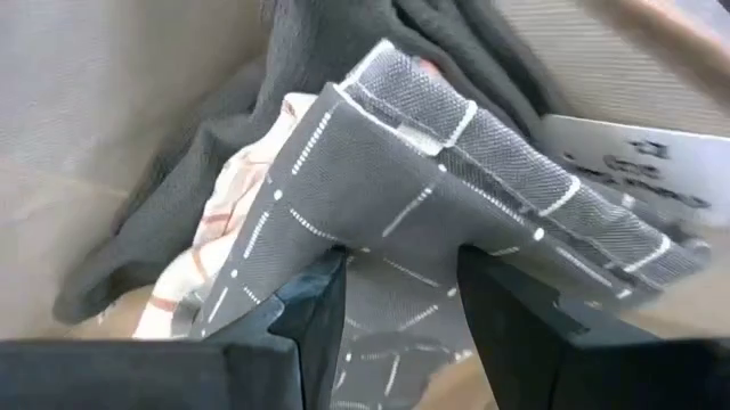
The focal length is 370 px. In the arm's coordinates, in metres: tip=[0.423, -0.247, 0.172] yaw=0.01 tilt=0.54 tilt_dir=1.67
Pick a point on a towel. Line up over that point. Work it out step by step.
Towel: pixel (457, 195)
Spot straight below the gripper: (398, 268)
Offset right in the image ≈ 0.015 m
Offset up in the image ≈ 0.018 m
Image right, in the arm's axes = (cos(yaw), sin(yaw)) = (cos(0.01), sin(0.01)) = (1.000, 0.010)
Image up, in the arm's axes = (-sin(yaw), cos(yaw)) = (-0.010, 1.000)
Move = offset right * image right + offset up * image up = 0.015 * (1.000, 0.010) + 0.018 * (-0.010, 1.000) = (0.015, 0.018) m
New position = tip + move = (0.423, -0.247) + (0.015, 0.018) = (0.438, -0.229) m
Distance to move = sqrt(0.015^2 + 0.018^2) = 0.023 m
Already lined up (within 0.02 m)? 0.023 >= 0.02, so no
